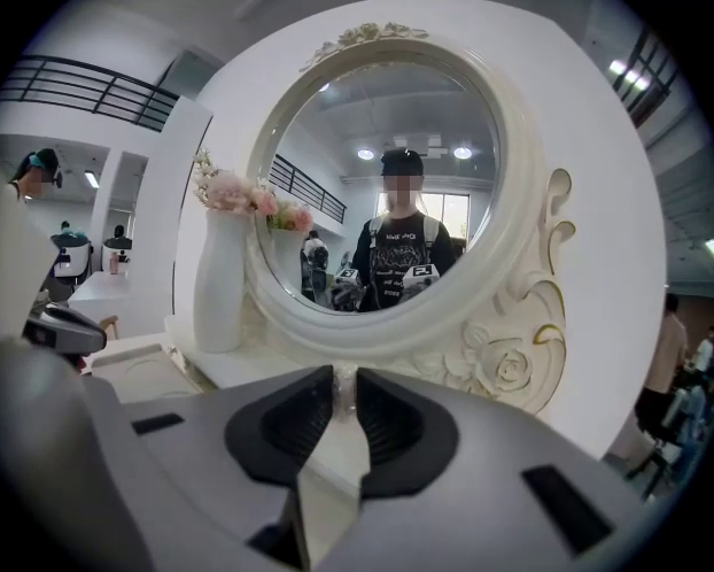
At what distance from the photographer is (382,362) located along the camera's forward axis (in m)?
0.204

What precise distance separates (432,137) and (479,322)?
4.700m

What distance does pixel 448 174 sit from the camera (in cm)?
329.1

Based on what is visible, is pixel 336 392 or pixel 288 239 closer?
pixel 336 392

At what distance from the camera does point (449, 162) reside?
10.542 feet

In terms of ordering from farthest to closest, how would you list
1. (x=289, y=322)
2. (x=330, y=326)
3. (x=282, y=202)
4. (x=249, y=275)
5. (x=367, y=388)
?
(x=282, y=202), (x=249, y=275), (x=289, y=322), (x=330, y=326), (x=367, y=388)

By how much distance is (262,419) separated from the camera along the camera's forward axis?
0.046 m

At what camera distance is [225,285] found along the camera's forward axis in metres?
0.232

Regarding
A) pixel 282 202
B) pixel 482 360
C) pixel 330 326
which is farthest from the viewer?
pixel 282 202

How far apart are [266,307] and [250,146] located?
0.366 meters

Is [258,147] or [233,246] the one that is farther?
[258,147]

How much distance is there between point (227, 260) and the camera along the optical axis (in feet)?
0.766

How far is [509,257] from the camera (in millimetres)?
141

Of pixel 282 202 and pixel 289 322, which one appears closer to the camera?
pixel 289 322

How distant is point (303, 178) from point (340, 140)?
128.7 centimetres

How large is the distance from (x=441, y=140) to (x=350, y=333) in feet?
15.593

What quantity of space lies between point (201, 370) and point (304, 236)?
0.332 meters

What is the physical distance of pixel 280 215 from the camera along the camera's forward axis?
0.338 meters

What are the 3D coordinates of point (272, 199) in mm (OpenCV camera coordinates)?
(-134, -140, 244)

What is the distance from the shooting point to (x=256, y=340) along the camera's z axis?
0.296m

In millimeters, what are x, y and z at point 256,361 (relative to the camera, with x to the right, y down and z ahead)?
(-164, 124, 246)

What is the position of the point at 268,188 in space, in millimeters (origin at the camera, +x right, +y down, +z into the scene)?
(-159, -176, 267)

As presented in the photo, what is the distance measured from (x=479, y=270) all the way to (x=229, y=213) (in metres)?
0.339
